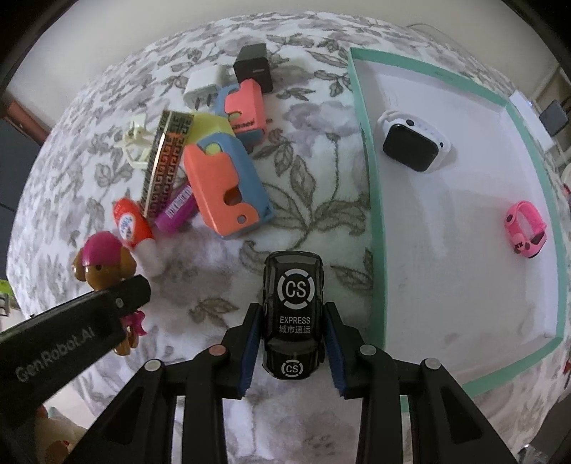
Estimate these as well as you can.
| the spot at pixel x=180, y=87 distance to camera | 184 mm. |
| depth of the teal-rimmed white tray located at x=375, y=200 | 113 mm. |
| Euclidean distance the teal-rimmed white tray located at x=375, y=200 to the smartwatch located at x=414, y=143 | 52 mm. |
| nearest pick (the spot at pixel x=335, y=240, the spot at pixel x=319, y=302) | The spot at pixel x=319, y=302. |
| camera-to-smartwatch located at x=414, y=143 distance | 112 mm. |
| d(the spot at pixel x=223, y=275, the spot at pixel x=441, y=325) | 146 mm. |
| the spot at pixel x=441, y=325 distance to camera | 112 mm. |
